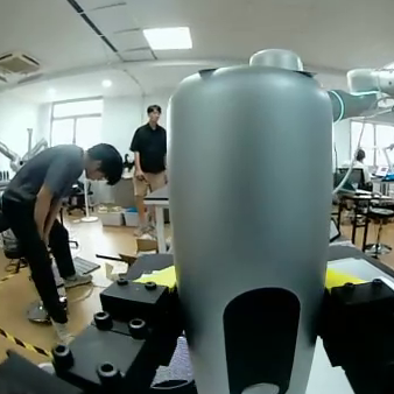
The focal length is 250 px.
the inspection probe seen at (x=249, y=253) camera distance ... 7 cm
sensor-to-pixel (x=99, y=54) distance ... 311 cm
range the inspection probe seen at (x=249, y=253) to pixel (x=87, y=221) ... 439 cm
